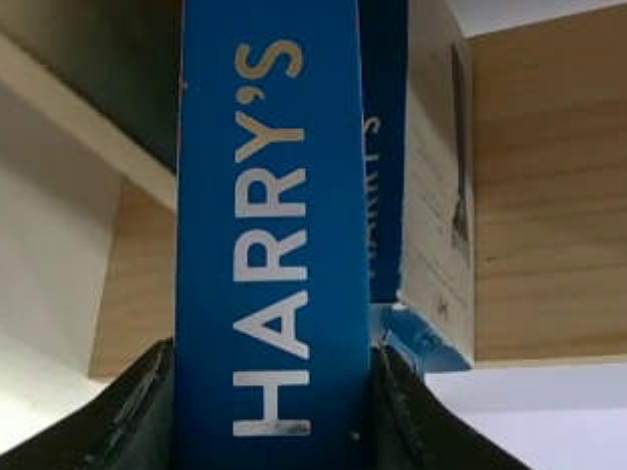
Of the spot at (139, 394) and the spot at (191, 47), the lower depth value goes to the spot at (139, 394).
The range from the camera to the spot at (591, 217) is 39.8 centimeters.
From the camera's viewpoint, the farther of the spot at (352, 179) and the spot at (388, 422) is the spot at (352, 179).
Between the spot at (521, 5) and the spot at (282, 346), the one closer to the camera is the spot at (282, 346).
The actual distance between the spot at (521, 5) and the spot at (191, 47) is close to 37.4 centimeters.
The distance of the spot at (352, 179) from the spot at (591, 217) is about 29.1 centimeters.
